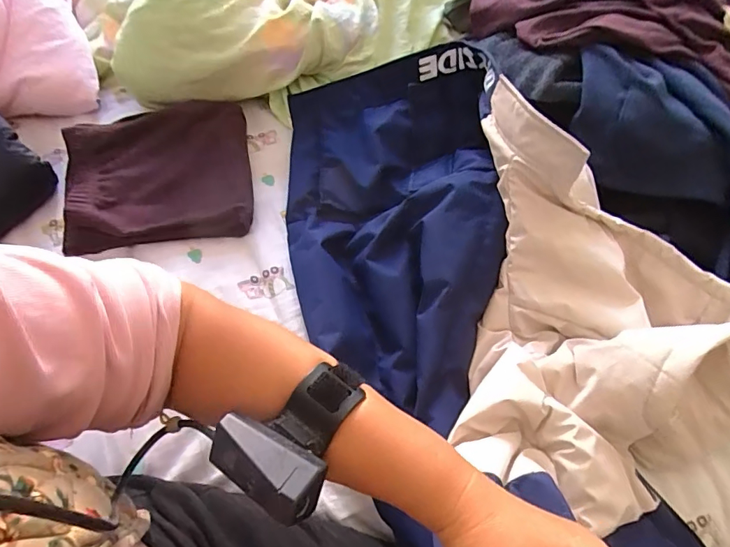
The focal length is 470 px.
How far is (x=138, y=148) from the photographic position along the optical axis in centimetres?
66.5

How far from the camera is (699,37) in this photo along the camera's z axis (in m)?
0.63

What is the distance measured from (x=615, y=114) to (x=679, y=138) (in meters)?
0.08

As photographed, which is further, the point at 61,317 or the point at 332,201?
the point at 332,201

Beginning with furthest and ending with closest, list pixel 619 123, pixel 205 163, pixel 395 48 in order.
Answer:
pixel 395 48
pixel 205 163
pixel 619 123

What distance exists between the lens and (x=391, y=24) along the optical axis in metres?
0.77

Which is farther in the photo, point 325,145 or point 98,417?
point 325,145

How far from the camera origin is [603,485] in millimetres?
413

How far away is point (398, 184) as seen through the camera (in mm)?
642

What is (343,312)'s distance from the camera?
54.1 centimetres

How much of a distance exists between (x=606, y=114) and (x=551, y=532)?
512 millimetres

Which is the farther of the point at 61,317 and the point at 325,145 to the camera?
the point at 325,145

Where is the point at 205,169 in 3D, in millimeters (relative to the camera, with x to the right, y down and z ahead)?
(-218, -142, 647)

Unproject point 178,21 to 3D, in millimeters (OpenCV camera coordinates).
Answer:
(-264, -358, 670)

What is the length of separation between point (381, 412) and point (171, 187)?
485 mm

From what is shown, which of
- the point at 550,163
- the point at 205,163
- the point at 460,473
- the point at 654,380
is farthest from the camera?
the point at 205,163

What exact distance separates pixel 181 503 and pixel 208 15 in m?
0.63

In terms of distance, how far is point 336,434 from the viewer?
281mm

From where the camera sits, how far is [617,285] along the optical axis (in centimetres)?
49.9

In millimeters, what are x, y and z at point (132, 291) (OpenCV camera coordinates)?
(-138, 11, 280)

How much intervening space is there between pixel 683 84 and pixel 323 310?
0.52 meters

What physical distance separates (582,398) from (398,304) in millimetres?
207

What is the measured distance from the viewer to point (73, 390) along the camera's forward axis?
0.23 meters
